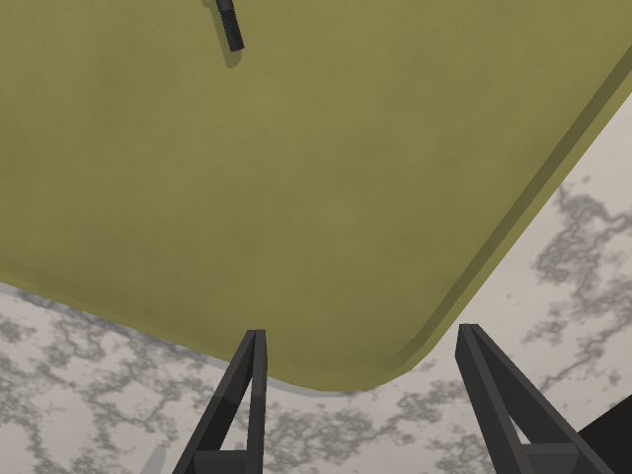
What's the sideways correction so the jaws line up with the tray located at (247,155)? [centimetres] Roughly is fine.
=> left 3 cm
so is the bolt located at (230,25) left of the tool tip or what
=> yes
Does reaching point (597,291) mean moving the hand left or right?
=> right
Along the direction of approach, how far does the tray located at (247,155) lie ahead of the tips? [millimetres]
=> 147 mm
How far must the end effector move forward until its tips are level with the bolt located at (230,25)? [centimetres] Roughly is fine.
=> 14 cm
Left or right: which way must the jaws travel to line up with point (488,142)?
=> right
